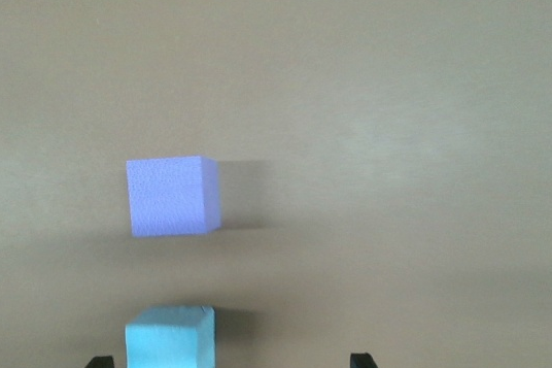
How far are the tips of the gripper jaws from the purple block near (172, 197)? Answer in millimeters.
172 millimeters.

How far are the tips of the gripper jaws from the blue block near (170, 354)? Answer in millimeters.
146 millimeters.

